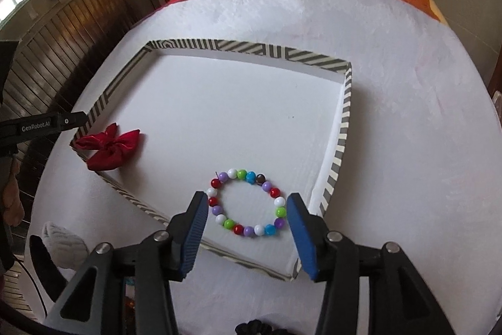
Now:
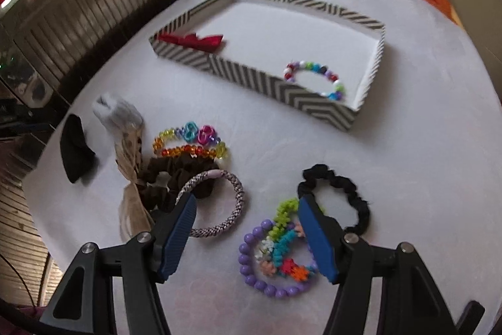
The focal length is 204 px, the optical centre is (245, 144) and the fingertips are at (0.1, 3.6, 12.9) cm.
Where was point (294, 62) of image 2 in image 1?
[221, 174]
